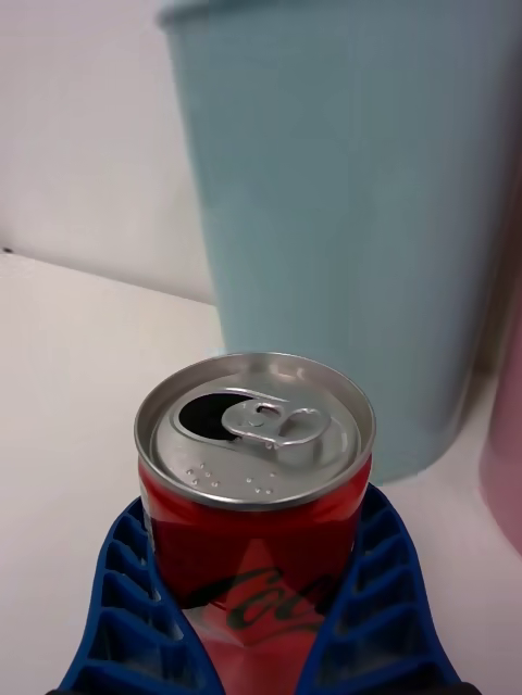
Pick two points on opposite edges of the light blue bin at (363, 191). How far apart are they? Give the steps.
Physical size ≈ 12.8 cm
Edge pixels: (206, 241), (496, 241)
Size in pixels = 496 - 206 = 290 px
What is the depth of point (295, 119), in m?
0.141
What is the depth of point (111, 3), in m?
0.334
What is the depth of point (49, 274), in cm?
56.9
